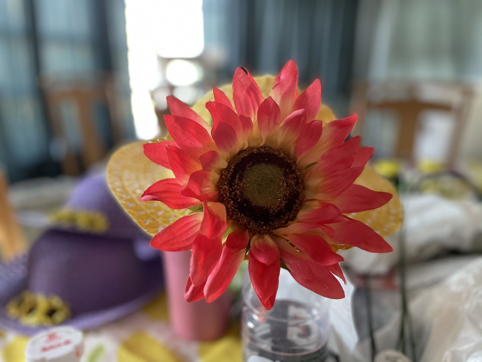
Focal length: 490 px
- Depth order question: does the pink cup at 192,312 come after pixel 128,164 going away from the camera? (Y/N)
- Y
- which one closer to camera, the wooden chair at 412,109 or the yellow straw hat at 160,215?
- the yellow straw hat
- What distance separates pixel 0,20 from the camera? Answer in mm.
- 1947 millimetres
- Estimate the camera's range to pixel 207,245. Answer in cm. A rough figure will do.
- 41 centimetres
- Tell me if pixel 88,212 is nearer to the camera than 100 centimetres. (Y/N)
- Y
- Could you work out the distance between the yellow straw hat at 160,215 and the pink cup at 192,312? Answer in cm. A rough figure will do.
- 19 centimetres
